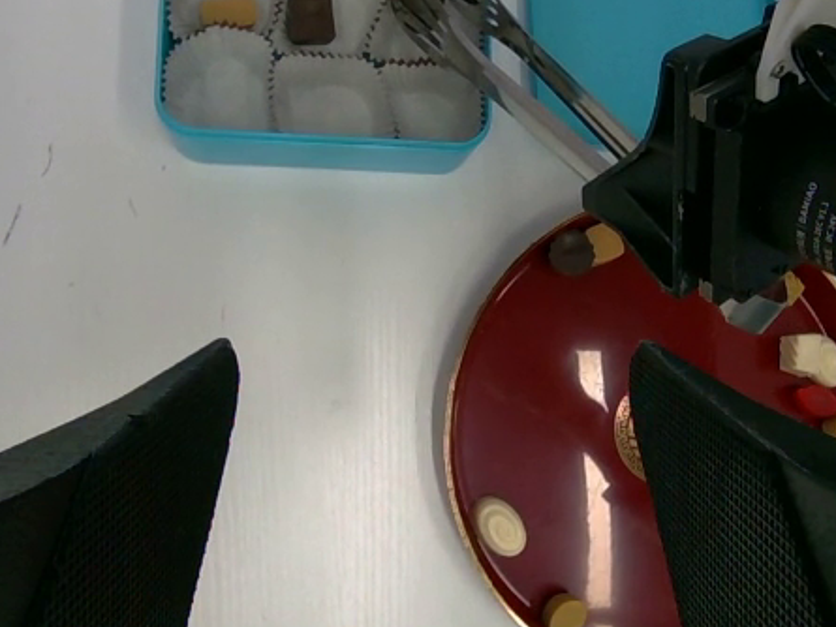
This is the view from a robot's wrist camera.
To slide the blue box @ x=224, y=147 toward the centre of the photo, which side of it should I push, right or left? left
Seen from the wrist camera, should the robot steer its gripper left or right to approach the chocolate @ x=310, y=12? left
